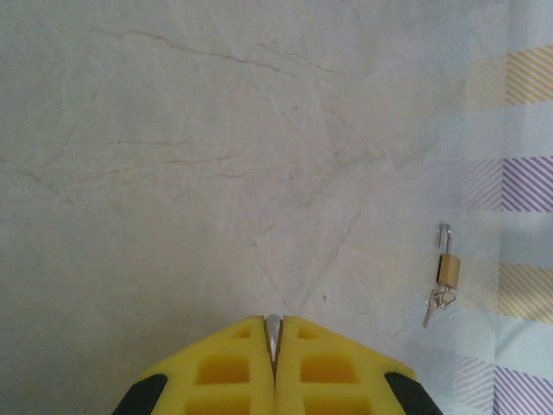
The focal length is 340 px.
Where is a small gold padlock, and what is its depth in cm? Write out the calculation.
Pixel: (450, 263)
Edges: (448, 289), (449, 225)
Size in the image = √((449 - 448)² + (289 - 225)²) = 64 px
Real size ≈ 5.2 cm
Depth = focal length · real size / size in the image = 340 · 5.2 / 64 = 27.6 cm
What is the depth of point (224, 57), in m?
0.104
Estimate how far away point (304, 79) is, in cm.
13.4
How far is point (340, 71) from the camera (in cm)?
15.4
